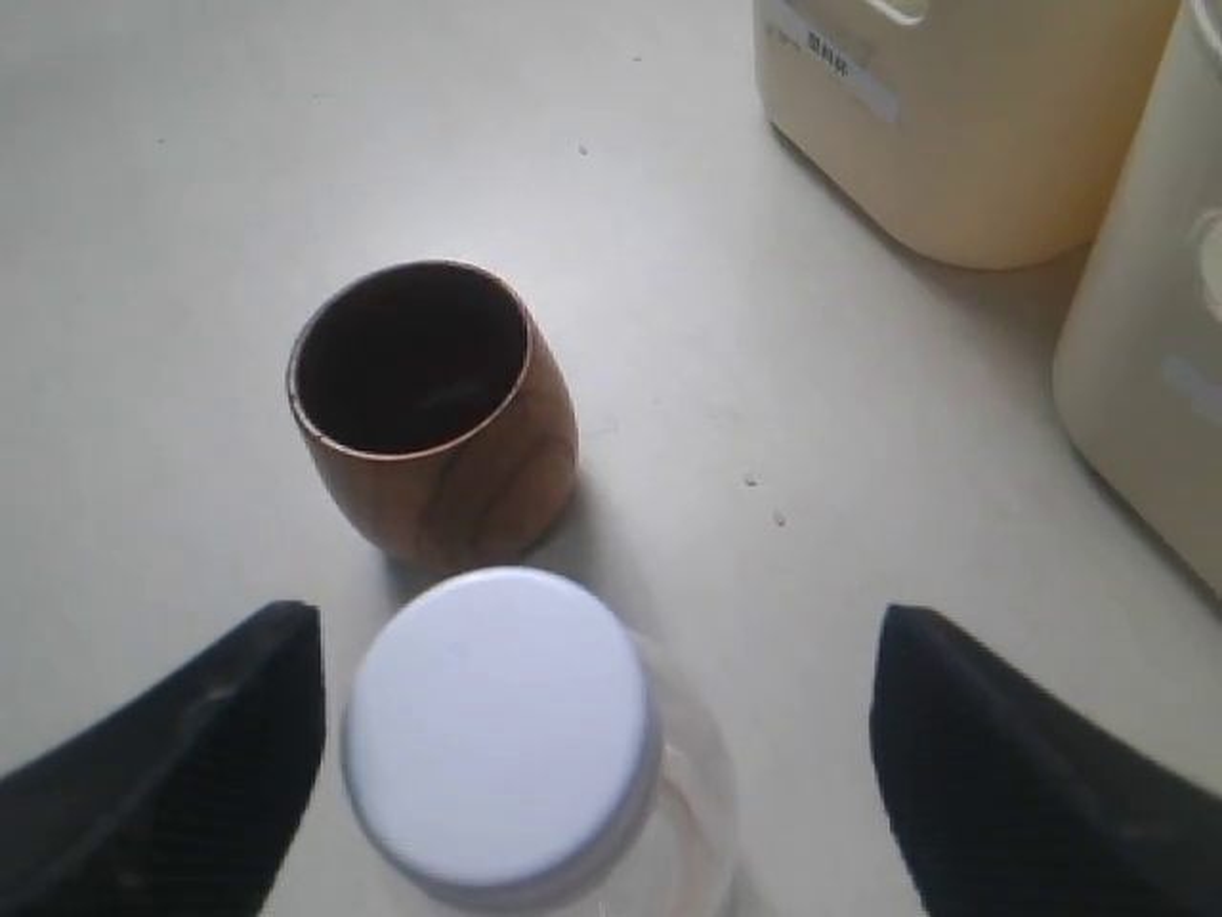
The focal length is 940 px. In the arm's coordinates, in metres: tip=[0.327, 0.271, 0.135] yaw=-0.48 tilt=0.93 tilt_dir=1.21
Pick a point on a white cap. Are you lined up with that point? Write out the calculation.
White cap: at (501, 725)
Spot straight below the gripper: (604, 669)
Error right in the image ~ -0.012 m
Error up in the image ~ -0.007 m
Image right, in the arm's axes = (cos(yaw), sin(yaw)) = (cos(-0.48), sin(-0.48)) = (0.887, -0.462)
Image up, in the arm's axes = (-sin(yaw), cos(yaw)) = (0.462, 0.887)
Move = error right * image right + error up * image up = -0.012 * (0.887, -0.462) + (-0.007) * (0.462, 0.887) = (-0.014, -0.001) m
Goal = tip + move = (0.327, 0.271) + (-0.014, -0.001) = (0.313, 0.270) m
Length of the move = sqrt((-0.014)**2 + (-0.001)**2) = 0.014 m
Lined up (within 0.02 m)? 0.014 < 0.02, so yes
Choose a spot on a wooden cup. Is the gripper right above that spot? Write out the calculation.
Wooden cup: at (436, 411)
Spot straight below the gripper: (604, 669)
Error right in the image ~ -0.070 m
Error up in the image ~ 0.122 m
Image right, in the arm's axes = (cos(yaw), sin(yaw)) = (cos(-0.48), sin(-0.48)) = (0.887, -0.462)
Image up, in the arm's axes = (-sin(yaw), cos(yaw)) = (0.462, 0.887)
Move = error right * image right + error up * image up = -0.070 * (0.887, -0.462) + 0.122 * (0.462, 0.887) = (-0.006, 0.141) m
Goal = tip + move = (0.327, 0.271) + (-0.006, 0.141) = (0.321, 0.412) m
Length of the move = sqrt((-0.006)**2 + 0.141**2) = 0.141 m
Lined up (within 0.02 m)? 0.141 >= 0.02, so no
